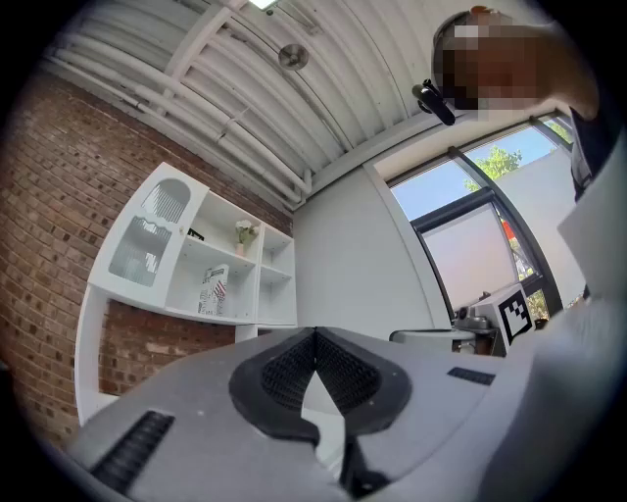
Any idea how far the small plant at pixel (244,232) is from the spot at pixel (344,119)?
about 156 centimetres
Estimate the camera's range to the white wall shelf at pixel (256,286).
about 78 centimetres
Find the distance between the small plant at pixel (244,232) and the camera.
about 89 centimetres
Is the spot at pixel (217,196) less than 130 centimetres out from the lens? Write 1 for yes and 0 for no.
1
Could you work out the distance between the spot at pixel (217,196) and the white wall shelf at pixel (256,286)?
about 59 centimetres
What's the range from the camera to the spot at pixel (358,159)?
about 150 centimetres
